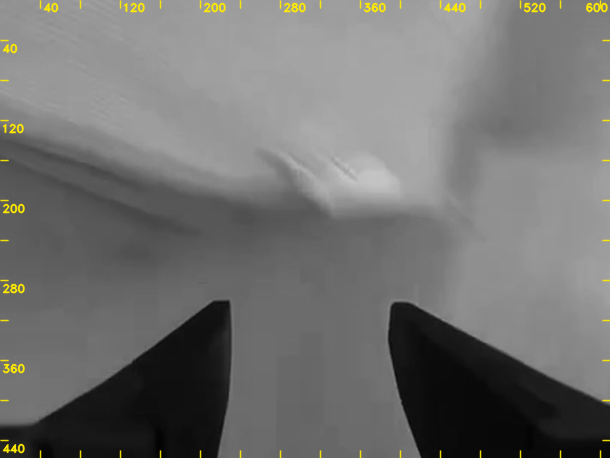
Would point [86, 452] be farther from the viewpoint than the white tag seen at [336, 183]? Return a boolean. False
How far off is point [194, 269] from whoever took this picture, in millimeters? 132 millimeters
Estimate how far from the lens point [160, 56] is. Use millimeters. 110 millimeters
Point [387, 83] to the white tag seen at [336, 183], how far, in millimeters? 34 millimeters
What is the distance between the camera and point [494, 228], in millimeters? 167 millimeters
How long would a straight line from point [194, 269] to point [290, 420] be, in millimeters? 68 millimeters
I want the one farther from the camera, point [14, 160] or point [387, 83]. Point [387, 83]
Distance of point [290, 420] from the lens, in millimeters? 164 millimeters
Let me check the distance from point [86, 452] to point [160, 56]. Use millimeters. 93 millimeters
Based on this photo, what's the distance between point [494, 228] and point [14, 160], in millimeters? 144 millimeters
